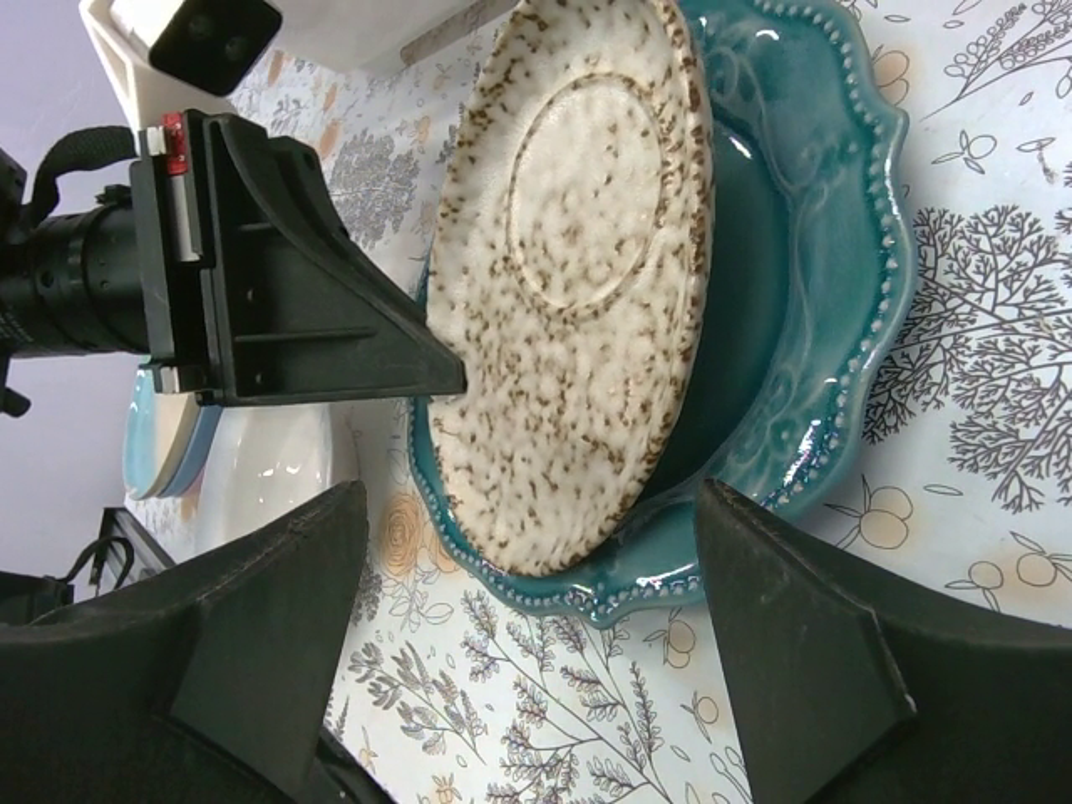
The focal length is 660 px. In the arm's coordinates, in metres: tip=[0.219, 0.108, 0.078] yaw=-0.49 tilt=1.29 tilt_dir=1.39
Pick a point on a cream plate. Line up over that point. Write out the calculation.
Cream plate: at (572, 252)
Where the gripper would land: (630, 508)
Error right in the image ~ -0.007 m
Error up in the image ~ 0.072 m
Image right, in the arm's axes = (cos(yaw), sin(yaw)) = (cos(-0.49), sin(-0.49)) = (0.882, -0.471)
Image up, in the arm's axes = (-sin(yaw), cos(yaw)) = (0.471, 0.882)
Move = error right * image right + error up * image up = -0.007 * (0.882, -0.471) + 0.072 * (0.471, 0.882) = (0.028, 0.067) m
Goal = tip + move = (0.219, 0.108) + (0.028, 0.067) = (0.247, 0.175) m
Distance to move = sqrt(0.028**2 + 0.067**2) = 0.073 m
Lined up before the move (within 0.02 m)? 0.073 >= 0.02, so no
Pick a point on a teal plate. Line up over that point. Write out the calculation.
Teal plate: at (813, 268)
Where the gripper would land: (630, 508)
Error right in the image ~ 0.049 m
Error up in the image ~ 0.055 m
Image right, in the arm's axes = (cos(yaw), sin(yaw)) = (cos(-0.49), sin(-0.49)) = (0.882, -0.471)
Image up, in the arm's axes = (-sin(yaw), cos(yaw)) = (0.471, 0.882)
Move = error right * image right + error up * image up = 0.049 * (0.882, -0.471) + 0.055 * (0.471, 0.882) = (0.069, 0.025) m
Goal = tip + move = (0.219, 0.108) + (0.069, 0.025) = (0.288, 0.133) m
Distance to move = sqrt(0.069**2 + 0.025**2) = 0.073 m
Lined up before the move (within 0.02 m)? 0.073 >= 0.02, so no
